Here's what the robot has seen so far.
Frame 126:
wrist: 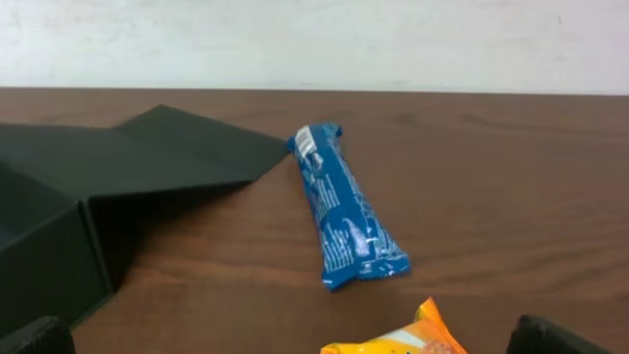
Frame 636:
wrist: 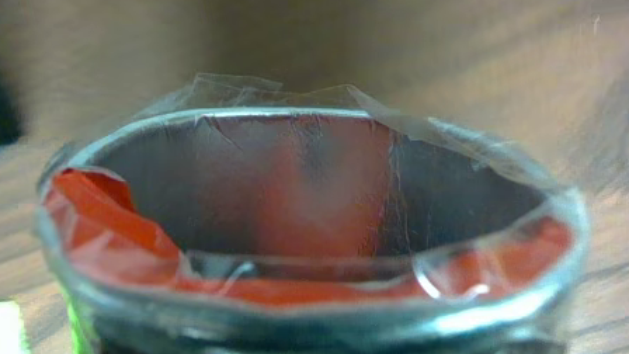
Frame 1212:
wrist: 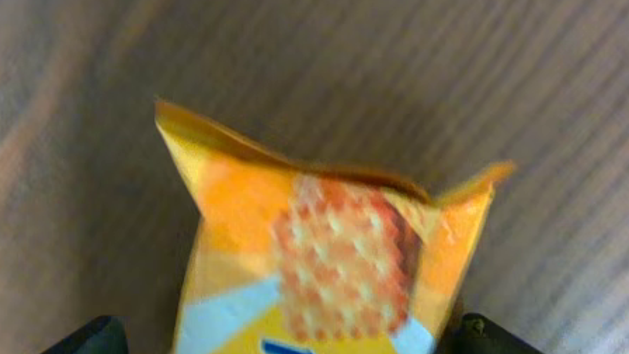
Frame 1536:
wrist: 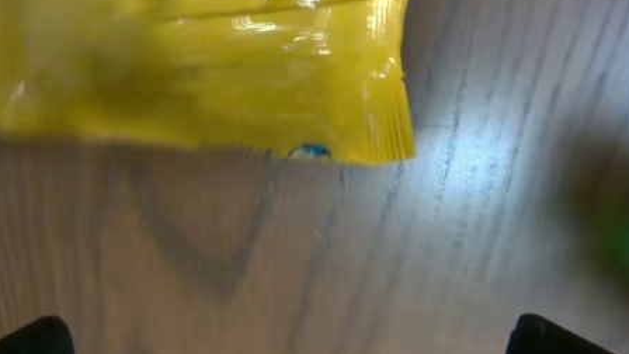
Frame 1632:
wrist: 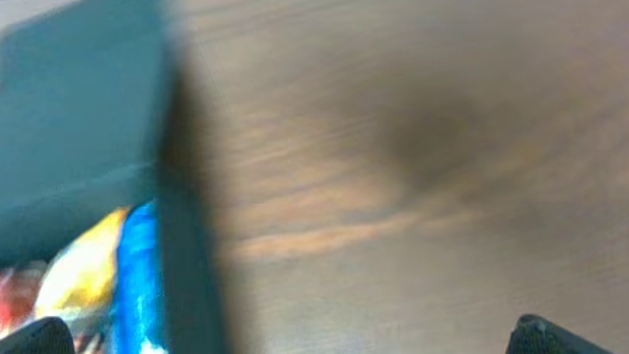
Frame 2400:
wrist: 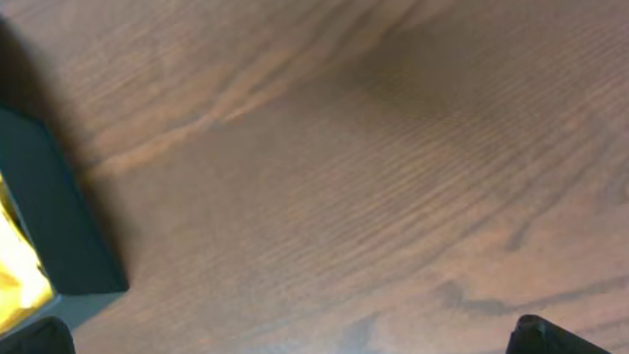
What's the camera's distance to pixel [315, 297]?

Somewhere near 32.5 cm.

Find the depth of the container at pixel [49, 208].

32.9 cm from the camera.

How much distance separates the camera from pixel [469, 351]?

Around 30.1 cm.

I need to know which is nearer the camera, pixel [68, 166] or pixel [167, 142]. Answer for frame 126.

Pixel [68, 166] is in front.

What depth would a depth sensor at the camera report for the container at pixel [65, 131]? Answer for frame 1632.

31.2 cm.

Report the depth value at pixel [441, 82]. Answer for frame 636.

Its depth is about 14.6 cm.

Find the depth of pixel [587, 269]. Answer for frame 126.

The camera is 33.6 cm from pixel [587, 269].

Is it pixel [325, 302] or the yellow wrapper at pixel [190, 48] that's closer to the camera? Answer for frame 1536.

The yellow wrapper at pixel [190, 48] is closer.

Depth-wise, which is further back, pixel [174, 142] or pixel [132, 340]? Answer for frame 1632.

Pixel [174, 142] is further.

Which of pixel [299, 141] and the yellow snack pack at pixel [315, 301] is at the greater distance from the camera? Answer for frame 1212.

Pixel [299, 141] is further.

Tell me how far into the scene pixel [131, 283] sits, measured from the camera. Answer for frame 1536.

The depth is 16.8 cm.

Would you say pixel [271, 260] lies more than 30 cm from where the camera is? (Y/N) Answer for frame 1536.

N

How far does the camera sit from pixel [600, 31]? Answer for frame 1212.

Maybe 9.6 cm.

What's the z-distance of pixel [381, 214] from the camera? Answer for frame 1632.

About 32.3 cm.

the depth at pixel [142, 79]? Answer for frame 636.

Estimated at 14.5 cm.

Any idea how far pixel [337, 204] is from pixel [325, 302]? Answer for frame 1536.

Just about 4.1 cm.

